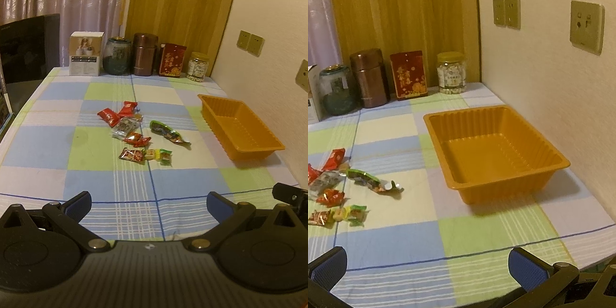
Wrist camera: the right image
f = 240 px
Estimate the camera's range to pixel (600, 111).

38.4 centimetres

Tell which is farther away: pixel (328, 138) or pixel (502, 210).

pixel (328, 138)

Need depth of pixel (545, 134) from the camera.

57.9 centimetres

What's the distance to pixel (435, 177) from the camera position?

46.9 centimetres

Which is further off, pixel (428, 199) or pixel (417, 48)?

pixel (417, 48)

